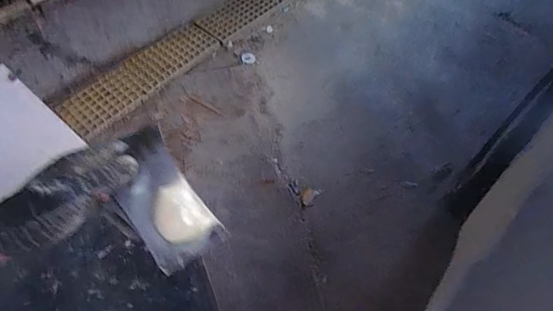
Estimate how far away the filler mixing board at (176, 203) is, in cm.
35.1
